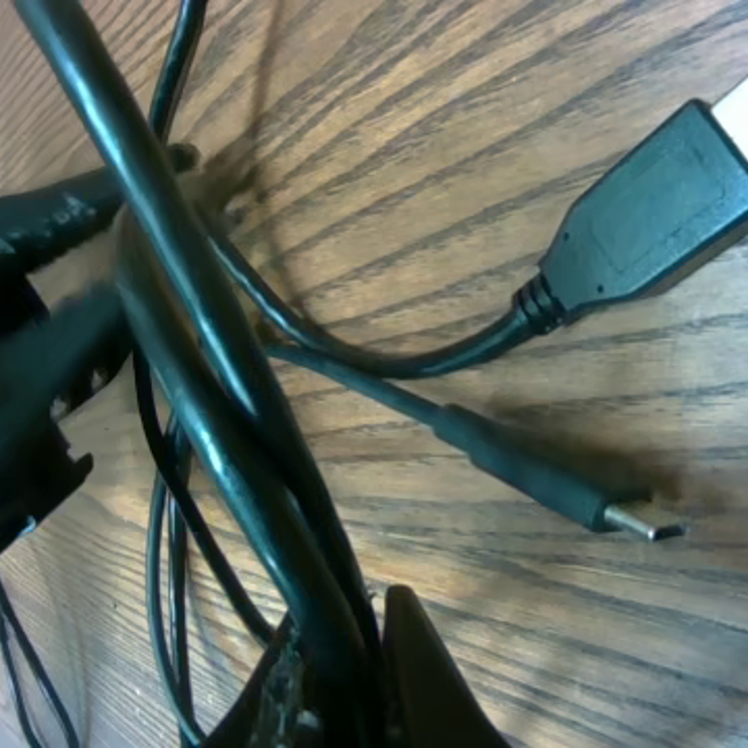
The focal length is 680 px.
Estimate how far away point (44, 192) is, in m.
0.143
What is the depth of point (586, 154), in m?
0.097
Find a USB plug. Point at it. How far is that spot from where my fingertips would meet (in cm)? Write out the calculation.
Where the fingertips would meet: at (374, 618), depth ≈ 9.5 cm
USB plug: at (688, 194), depth ≈ 8.2 cm
Ahead = object depth - fingertip depth = 8.2 - 9.5 = -1.3 cm
Right of the fingertips ≈ 3.8 cm
Down from the fingertips ≈ -5.6 cm
Distance = √(ahead² + right² + down²) = √((-1.3)² + 3.8² + (-5.6)²) = 6.9 cm
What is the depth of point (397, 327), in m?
0.130
